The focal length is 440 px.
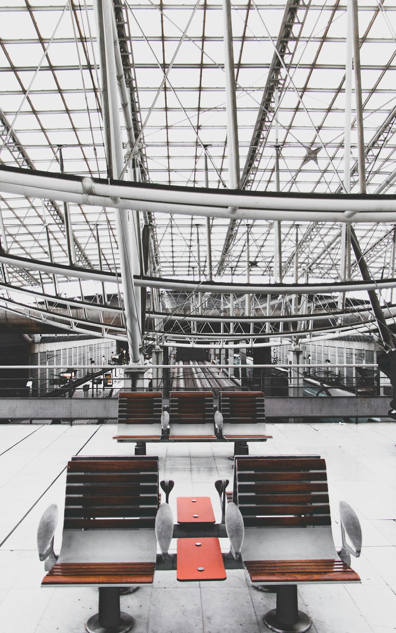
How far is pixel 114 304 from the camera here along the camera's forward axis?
37.1m

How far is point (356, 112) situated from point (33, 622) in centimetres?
733

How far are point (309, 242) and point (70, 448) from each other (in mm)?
14928

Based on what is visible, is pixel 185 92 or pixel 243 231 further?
pixel 243 231

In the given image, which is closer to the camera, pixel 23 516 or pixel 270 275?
pixel 23 516

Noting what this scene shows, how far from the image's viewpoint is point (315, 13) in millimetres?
12117

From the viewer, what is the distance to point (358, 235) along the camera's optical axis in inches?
1109

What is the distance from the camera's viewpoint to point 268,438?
6.12 metres

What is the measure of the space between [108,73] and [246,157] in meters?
11.1

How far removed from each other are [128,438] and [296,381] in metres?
27.0

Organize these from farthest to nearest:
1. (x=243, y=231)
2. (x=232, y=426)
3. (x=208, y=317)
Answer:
(x=243, y=231) → (x=208, y=317) → (x=232, y=426)

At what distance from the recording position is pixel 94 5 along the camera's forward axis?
5.42m

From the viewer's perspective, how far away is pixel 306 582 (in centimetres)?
256

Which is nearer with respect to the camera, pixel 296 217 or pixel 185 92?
pixel 296 217

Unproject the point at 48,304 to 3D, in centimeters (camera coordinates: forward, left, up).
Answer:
(1855, 636, 51)

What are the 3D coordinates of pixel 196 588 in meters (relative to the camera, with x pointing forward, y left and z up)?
(3.29, 0.01, -2.05)

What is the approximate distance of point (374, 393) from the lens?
736 inches

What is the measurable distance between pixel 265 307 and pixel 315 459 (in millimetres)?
32859

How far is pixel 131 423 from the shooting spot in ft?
20.7

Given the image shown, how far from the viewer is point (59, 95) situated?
563 inches

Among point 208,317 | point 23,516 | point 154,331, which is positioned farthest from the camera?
point 154,331

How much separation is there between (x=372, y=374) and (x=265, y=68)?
18862mm

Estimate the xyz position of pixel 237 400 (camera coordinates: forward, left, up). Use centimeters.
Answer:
(641, -58, -123)
